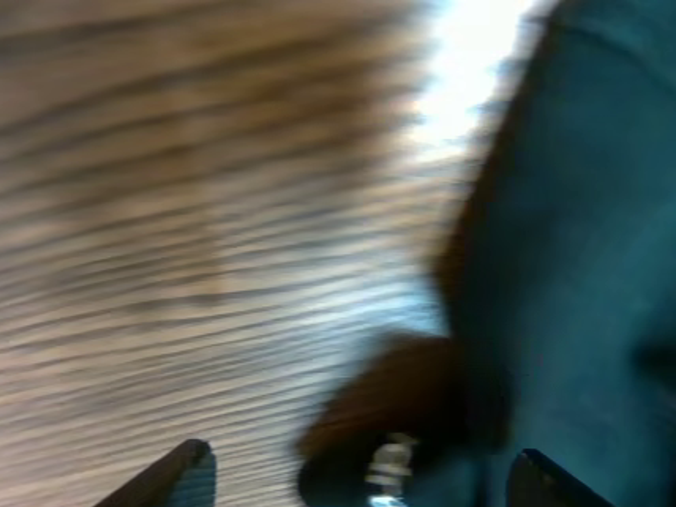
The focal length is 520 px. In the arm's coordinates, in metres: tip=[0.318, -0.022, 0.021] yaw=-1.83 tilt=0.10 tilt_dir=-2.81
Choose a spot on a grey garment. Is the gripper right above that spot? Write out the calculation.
Grey garment: at (659, 307)
Spot straight below the gripper: (354, 357)
Gap right in the picture ≈ 0.066 m
Gap up in the picture ≈ 0.017 m
Picture right, in the arm's axes = (cos(yaw), sin(yaw)) = (cos(-1.83), sin(-1.83)) = (-0.256, -0.967)
Picture up, in the arm's axes = (-sin(yaw), cos(yaw)) = (0.967, -0.256)
Move = gap right × picture right + gap up × picture up = 0.066 × (-0.256, -0.967) + 0.017 × (0.967, -0.256) = (0.000, -0.068) m
Goal = tip + move = (0.318, -0.022) + (0.000, -0.068) = (0.318, -0.090) m
Distance to move = √(0.000² + (-0.068)²) = 0.068 m
Lined up (within 0.02 m)? 0.068 ≥ 0.02, so no
